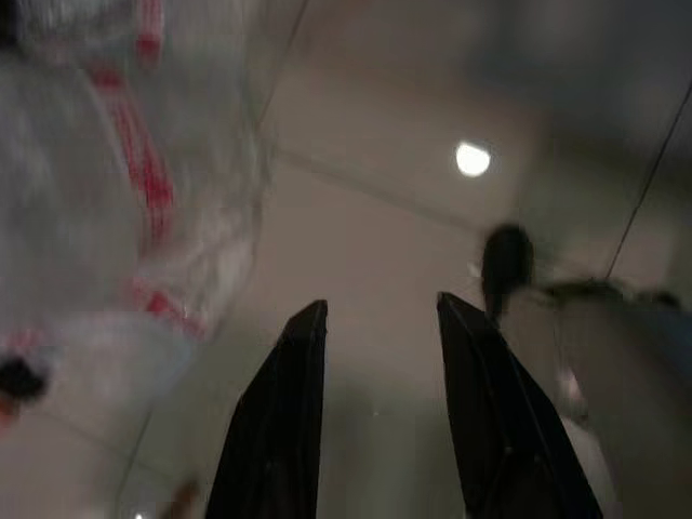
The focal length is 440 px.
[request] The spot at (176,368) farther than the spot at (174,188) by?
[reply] The spot at (176,368) sits 139 mm further back.
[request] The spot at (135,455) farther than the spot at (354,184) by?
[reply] The spot at (135,455) sits 112 mm further back.
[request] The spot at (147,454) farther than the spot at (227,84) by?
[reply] The spot at (147,454) sits 144 mm further back.
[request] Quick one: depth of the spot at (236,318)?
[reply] 728 mm from the camera.
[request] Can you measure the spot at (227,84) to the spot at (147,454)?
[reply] About 642 mm, straight-line.
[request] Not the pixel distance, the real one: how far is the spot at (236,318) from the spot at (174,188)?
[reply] Just about 227 mm.
